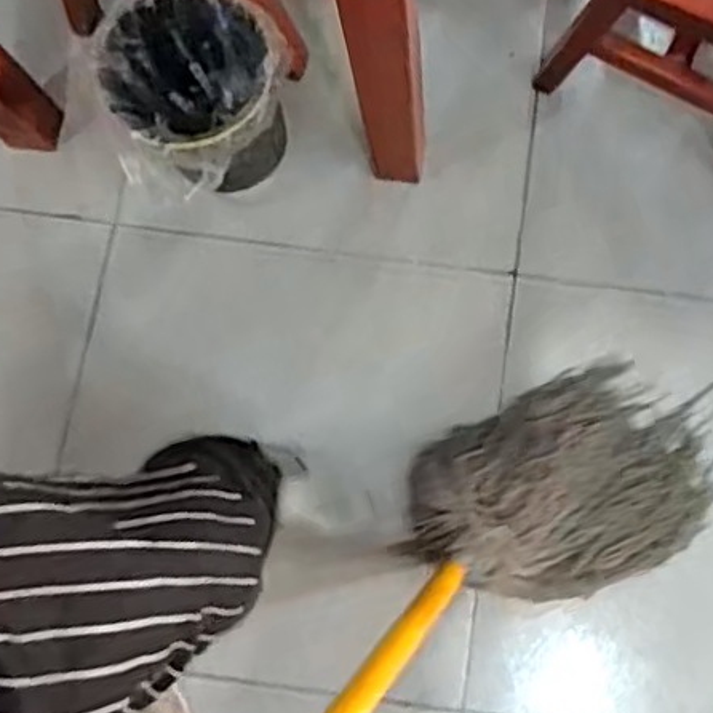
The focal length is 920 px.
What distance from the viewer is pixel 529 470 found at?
1212 millimetres

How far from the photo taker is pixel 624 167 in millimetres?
1362

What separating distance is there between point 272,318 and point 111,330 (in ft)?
0.779

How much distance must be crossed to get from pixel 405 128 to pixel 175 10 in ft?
1.101

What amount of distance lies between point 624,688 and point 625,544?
0.663 ft

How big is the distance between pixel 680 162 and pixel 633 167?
72 millimetres

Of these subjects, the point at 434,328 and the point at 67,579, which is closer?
the point at 67,579

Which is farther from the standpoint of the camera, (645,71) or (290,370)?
(290,370)

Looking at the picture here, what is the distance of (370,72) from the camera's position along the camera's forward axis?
1058 mm

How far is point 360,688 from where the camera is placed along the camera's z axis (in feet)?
2.990

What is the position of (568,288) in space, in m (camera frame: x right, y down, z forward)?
(0.315, -0.101, 1.333)

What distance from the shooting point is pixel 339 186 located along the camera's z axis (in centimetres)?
137.8

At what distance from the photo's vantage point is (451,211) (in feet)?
4.499

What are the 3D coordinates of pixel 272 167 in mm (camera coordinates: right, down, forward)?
(-118, -275, 1333)

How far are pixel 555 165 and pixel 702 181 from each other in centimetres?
22.8

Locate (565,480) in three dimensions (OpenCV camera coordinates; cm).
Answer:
(28.5, 16.7, 124.0)

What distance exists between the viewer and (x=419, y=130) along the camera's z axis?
122.0cm

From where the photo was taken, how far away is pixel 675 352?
129.4cm

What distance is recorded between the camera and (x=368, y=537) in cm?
127.7

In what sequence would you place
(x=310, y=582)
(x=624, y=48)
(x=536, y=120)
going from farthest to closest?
(x=536, y=120), (x=310, y=582), (x=624, y=48)

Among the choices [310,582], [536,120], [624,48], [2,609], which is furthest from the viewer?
[536,120]

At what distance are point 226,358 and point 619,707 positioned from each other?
0.745 metres

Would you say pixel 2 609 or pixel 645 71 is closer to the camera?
pixel 2 609
